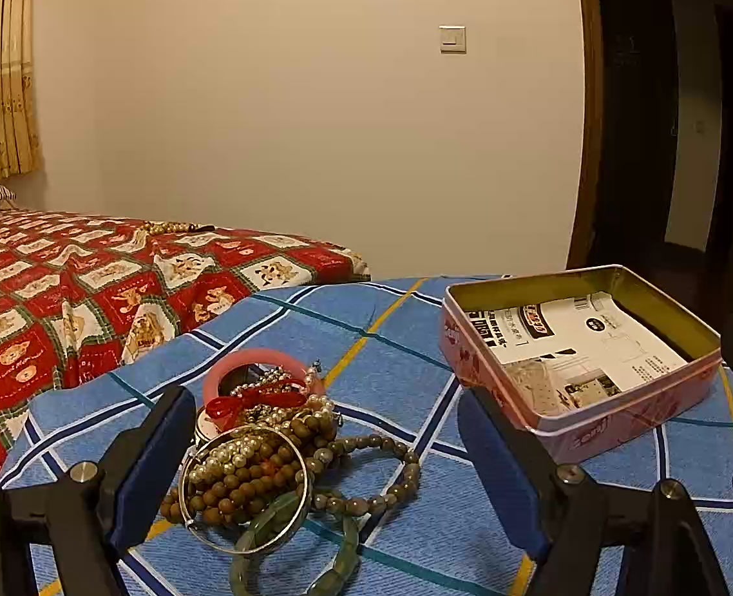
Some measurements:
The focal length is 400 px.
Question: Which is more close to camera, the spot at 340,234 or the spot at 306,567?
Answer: the spot at 306,567

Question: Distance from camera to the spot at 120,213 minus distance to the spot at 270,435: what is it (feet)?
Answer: about 5.7 ft

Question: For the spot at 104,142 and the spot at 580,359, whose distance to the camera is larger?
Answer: the spot at 104,142

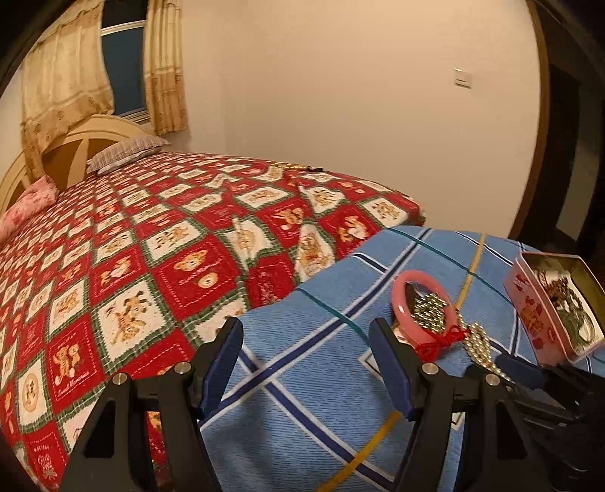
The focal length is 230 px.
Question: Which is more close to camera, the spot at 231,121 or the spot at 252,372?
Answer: the spot at 252,372

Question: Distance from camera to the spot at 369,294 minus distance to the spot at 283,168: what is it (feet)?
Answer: about -1.2 ft

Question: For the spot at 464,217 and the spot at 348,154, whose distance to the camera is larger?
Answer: the spot at 348,154

